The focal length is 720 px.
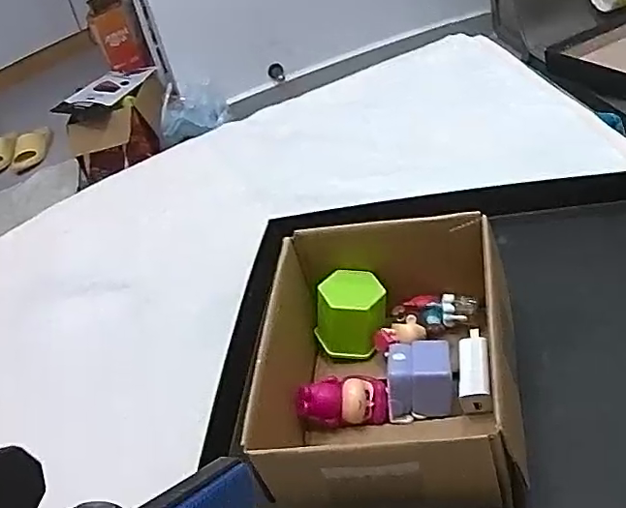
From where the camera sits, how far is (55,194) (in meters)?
1.872

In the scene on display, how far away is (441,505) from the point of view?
406mm

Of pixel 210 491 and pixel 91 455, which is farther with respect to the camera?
pixel 91 455

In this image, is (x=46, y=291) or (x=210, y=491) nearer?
(x=210, y=491)

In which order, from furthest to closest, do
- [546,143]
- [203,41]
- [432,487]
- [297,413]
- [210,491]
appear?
[203,41] → [546,143] → [297,413] → [432,487] → [210,491]

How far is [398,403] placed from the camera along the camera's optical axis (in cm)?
47.5

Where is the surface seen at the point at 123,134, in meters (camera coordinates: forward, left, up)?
(1.735, 0.477, 0.294)

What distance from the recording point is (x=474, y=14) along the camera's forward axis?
1930 mm

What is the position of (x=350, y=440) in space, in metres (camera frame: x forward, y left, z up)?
(0.486, -0.023, -0.128)

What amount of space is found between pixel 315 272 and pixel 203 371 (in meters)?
0.138

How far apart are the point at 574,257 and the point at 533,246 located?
3.8 cm

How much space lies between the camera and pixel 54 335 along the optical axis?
2.312ft

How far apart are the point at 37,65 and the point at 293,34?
57.63 inches

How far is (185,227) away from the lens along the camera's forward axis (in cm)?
77.9

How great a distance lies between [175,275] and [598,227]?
0.406 metres

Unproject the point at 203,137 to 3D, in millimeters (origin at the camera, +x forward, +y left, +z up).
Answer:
(920, 144, 148)

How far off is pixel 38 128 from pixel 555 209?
2090 mm

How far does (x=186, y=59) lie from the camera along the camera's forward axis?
5.849 feet

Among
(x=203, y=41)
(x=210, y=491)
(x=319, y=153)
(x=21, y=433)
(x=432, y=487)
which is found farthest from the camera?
(x=203, y=41)

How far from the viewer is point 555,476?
0.433 meters

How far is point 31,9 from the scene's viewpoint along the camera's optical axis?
2653 mm

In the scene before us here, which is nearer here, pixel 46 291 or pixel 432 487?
pixel 432 487

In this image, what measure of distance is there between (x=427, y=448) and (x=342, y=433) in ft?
0.415
